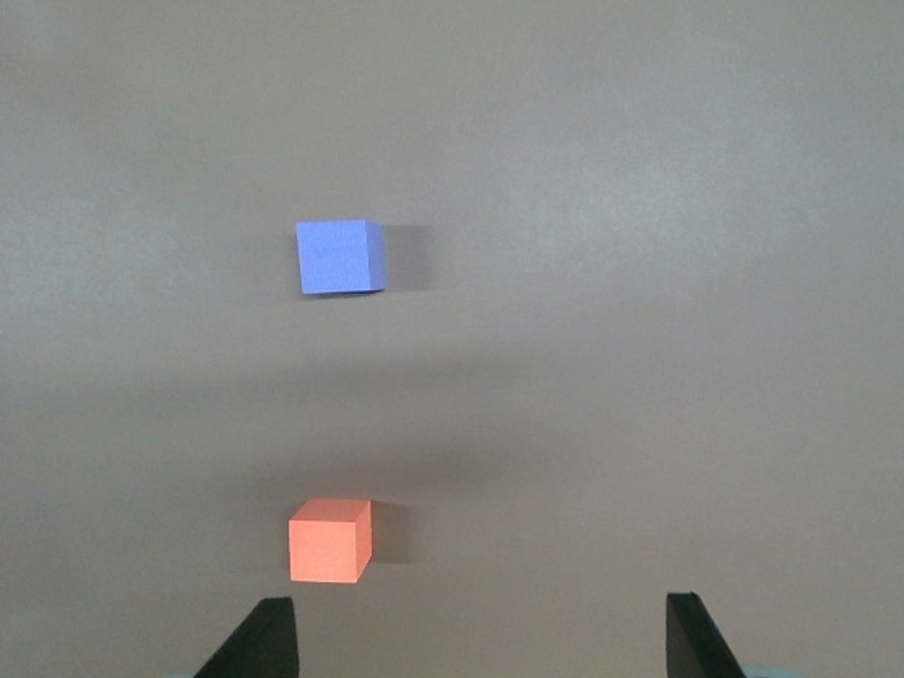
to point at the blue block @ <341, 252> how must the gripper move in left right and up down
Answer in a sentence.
Centering the claw on the blue block @ <341, 252> means moving it 5 inches left and 5 inches up.
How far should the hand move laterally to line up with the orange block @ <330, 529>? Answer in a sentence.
Taken left-right from the claw, the orange block @ <330, 529> is located 6 inches left.
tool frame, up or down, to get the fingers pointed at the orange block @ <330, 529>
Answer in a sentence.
In the gripper's own frame, the vertical direction toward the orange block @ <330, 529> is down.
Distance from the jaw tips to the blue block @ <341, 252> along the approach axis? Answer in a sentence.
The along-axis distance from the fingertips to the blue block @ <341, 252> works out to 15 inches.
